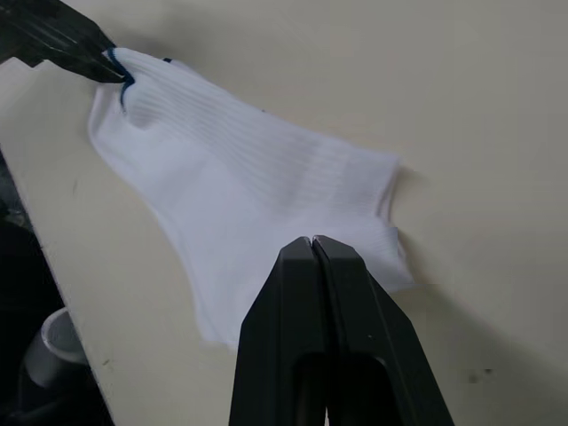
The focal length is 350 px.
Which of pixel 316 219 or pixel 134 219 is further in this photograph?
pixel 134 219

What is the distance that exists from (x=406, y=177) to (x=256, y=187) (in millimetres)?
63

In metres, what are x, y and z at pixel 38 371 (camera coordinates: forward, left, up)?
(0.329, 0.235, -0.155)

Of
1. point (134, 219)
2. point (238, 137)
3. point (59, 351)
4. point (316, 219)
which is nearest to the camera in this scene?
point (316, 219)

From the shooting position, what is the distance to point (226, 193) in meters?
0.17

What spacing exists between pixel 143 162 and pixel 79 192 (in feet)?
0.23

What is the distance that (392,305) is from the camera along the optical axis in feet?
0.22

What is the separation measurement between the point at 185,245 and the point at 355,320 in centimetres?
13.3

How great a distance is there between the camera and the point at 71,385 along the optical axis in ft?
1.05

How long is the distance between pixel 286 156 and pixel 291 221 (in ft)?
0.09

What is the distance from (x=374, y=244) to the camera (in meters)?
0.12

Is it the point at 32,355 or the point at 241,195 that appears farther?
the point at 32,355

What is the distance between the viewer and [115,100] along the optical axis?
0.25m

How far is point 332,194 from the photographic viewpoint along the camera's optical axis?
0.13 m

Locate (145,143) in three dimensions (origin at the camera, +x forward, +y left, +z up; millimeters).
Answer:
(219, 87, 42)

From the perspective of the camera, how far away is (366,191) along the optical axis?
5.17 inches

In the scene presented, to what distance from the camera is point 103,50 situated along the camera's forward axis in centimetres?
21.3

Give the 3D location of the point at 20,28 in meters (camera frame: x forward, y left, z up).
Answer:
(0.209, 0.160, 0.110)

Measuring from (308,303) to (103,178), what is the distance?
0.22 meters

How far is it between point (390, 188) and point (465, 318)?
0.05 m

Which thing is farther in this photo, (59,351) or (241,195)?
(59,351)

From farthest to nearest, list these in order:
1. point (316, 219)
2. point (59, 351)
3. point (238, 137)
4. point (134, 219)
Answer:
point (59, 351), point (134, 219), point (238, 137), point (316, 219)

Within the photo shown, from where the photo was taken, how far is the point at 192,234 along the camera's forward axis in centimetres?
17.5
